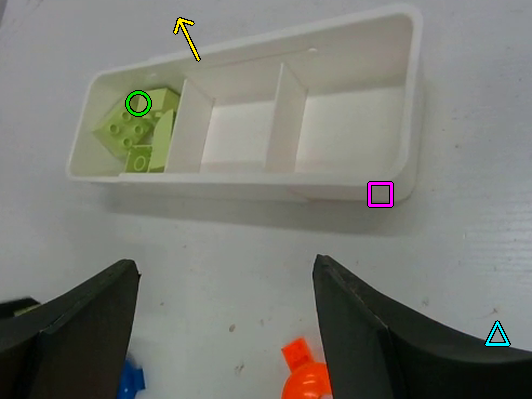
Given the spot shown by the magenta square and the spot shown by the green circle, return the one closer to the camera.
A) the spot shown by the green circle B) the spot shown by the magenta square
B
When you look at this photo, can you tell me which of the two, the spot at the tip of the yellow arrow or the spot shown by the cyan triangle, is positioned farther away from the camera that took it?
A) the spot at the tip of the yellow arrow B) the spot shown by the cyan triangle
A
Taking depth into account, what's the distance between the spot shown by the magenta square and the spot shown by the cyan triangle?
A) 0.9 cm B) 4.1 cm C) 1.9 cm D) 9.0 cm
D
